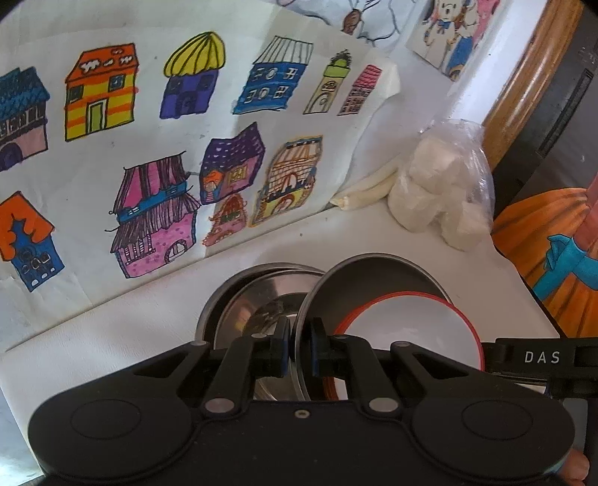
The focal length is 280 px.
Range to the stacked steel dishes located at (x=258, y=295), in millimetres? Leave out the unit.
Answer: 234
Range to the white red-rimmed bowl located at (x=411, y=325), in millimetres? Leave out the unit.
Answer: 156
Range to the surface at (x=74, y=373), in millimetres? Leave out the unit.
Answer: 150
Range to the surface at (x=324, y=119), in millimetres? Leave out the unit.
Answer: 244
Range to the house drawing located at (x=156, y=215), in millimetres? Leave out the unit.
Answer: 187
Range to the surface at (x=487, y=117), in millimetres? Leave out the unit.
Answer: 433
